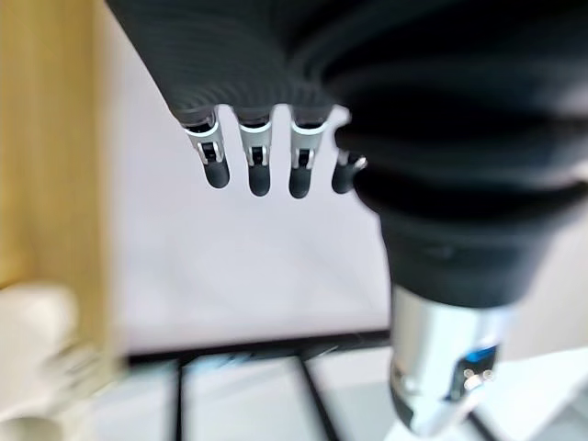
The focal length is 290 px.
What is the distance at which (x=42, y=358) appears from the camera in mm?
224

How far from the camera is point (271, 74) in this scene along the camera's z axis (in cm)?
6.8

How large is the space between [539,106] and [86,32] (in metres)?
0.24

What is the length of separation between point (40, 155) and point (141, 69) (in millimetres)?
90

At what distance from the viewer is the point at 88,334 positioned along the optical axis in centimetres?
26.1

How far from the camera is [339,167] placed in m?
0.17

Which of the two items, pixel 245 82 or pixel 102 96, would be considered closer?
pixel 245 82

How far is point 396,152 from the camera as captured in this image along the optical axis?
2.20 inches

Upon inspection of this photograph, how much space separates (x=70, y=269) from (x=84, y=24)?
17.5cm

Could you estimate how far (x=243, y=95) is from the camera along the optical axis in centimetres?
7.6

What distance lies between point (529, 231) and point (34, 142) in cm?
26.3

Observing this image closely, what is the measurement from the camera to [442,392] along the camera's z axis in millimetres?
96

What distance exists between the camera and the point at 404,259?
0.07 metres

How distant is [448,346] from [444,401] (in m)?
0.03

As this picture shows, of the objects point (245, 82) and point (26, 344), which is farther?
point (26, 344)

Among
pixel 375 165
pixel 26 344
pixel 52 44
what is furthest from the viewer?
pixel 26 344

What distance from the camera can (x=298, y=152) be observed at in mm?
178

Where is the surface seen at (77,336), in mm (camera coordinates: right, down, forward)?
(-196, 87, 251)

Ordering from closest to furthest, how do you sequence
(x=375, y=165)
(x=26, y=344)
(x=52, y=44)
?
(x=375, y=165)
(x=52, y=44)
(x=26, y=344)

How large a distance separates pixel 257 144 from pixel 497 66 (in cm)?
14.5

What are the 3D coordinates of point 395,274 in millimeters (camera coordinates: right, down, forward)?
(26, 10, 77)

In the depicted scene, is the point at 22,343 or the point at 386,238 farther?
the point at 22,343

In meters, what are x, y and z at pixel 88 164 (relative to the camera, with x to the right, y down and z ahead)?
(-0.156, -0.053, 0.210)
